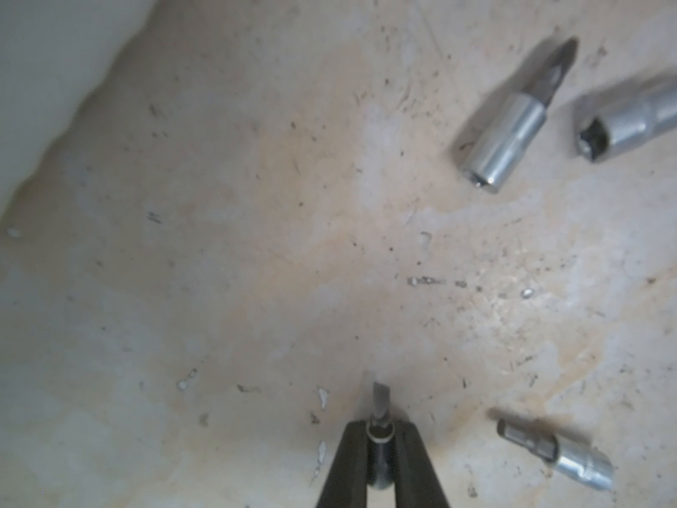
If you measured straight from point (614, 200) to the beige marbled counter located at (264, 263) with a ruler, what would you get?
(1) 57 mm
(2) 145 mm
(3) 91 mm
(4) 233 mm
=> (3)
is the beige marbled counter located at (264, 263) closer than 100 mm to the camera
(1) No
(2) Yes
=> (2)
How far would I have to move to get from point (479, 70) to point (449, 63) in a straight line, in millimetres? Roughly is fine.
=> 7 mm
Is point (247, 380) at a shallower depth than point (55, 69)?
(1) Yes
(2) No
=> (2)
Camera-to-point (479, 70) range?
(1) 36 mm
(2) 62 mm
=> (2)
